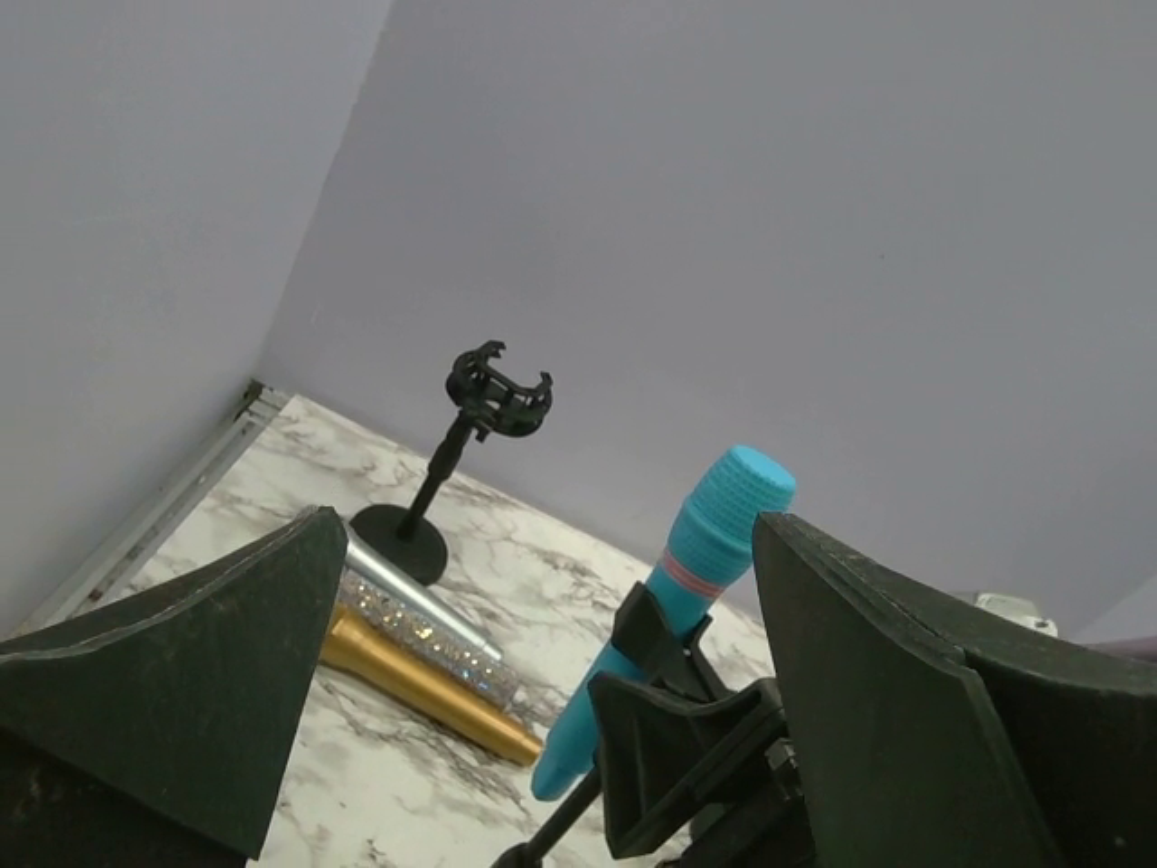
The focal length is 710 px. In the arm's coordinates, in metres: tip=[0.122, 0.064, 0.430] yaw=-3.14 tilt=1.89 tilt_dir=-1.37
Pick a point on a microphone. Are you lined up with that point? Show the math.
Microphone: pixel (705, 545)
Going straight down, the gripper lands: below the image
Error right in the image ~ 0.109 m
Error up in the image ~ 0.143 m
Image right, in the arm's axes = (cos(yaw), sin(yaw)) = (cos(-3.14), sin(-3.14)) = (-1.000, -0.002)
Image up, in the arm's axes = (-sin(yaw), cos(yaw)) = (0.002, -1.000)
Move = error right * image right + error up * image up = 0.109 * (-1.000, -0.002) + 0.143 * (0.002, -1.000) = (-0.109, -0.143) m
Goal = tip + move = (0.122, 0.064) + (-0.109, -0.143) = (0.013, -0.079) m
Length of the move = sqrt((-0.109)**2 + (-0.143)**2) = 0.180 m
Lined up (within 0.02 m)? 0.180 >= 0.02, so no
